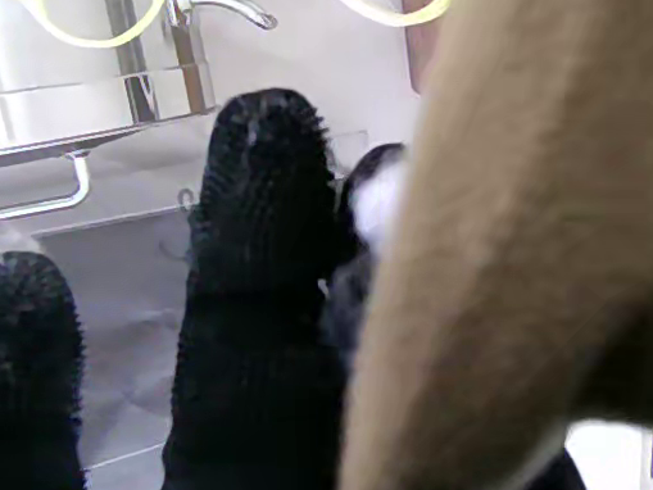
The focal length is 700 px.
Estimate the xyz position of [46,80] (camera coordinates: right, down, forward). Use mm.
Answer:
(-180, -107, 470)

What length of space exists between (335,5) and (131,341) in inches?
11.21

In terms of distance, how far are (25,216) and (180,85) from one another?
0.13 meters

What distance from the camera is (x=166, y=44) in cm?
48.4

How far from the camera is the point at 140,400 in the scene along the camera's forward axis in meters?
0.53

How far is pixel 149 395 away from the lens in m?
0.53

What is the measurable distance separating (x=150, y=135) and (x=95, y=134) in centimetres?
3.5

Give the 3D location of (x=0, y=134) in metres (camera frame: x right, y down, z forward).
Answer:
(-0.208, -0.071, 0.468)

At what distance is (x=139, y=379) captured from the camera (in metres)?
0.52

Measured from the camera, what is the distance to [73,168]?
48.3 cm

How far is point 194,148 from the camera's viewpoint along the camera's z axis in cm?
50.2

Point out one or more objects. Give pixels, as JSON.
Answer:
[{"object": "tan cloth", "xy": [568, 195]}]

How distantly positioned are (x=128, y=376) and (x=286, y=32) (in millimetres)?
273

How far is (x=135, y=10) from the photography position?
18.70 inches

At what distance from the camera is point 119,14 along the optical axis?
47.2 cm
